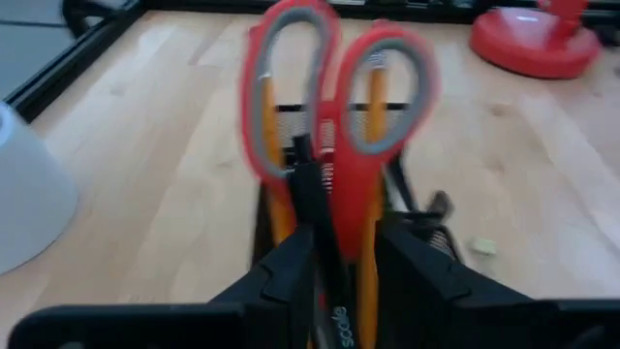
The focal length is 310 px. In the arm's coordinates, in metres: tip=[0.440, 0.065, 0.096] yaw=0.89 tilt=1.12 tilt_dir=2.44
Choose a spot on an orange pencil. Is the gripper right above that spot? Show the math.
Orange pencil: at (276, 194)
Going straight down, the gripper lands at: (341, 232)
Gap right in the image ≈ -0.023 m
Gap up in the image ≈ 0.006 m
Image right, in the arm's axes = (cos(yaw), sin(yaw)) = (cos(0.89), sin(0.89)) = (0.629, 0.777)
Image up, in the arm's axes = (-sin(yaw), cos(yaw)) = (-0.777, 0.629)
Move = gap right * image right + gap up * image up = -0.023 * (0.629, 0.777) + 0.006 * (-0.777, 0.629) = (-0.019, -0.014) m
Target = tip + move = (0.440, 0.065) + (-0.019, -0.014) = (0.421, 0.051) m
Distance to move = sqrt((-0.019)^2 + (-0.014)^2) = 0.024 m
Lined up (within 0.02 m)? 0.024 >= 0.02, so no
